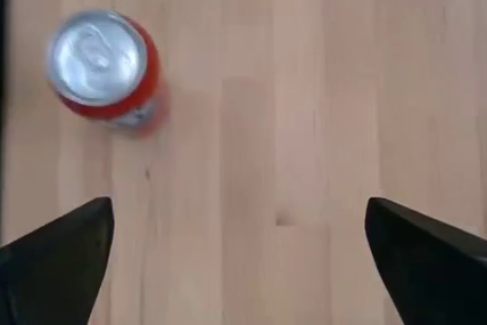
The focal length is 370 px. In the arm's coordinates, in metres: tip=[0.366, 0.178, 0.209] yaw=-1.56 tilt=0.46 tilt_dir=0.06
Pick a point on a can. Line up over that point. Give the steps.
Can: at (102, 61)
Spot straight below the gripper: (226, 205)
Offset right in the image ≈ -0.071 m
Offset up in the image ≈ 0.080 m
Image right, in the arm's axes = (cos(yaw), sin(yaw)) = (cos(-1.56), sin(-1.56)) = (0.011, -1.000)
Image up, in the arm's axes = (-sin(yaw), cos(yaw)) = (1.000, 0.011)
Move = offset right · image right + offset up · image up = -0.071 · (0.011, -1.000) + 0.080 · (1.000, 0.011) = (0.079, 0.072) m
Goal = tip + move = (0.366, 0.178) + (0.079, 0.072) = (0.445, 0.250) m
Length of the move = √(0.079² + 0.072²) = 0.107 m
Lined up already (within 0.02 m)? 0.107 ≥ 0.02, so no
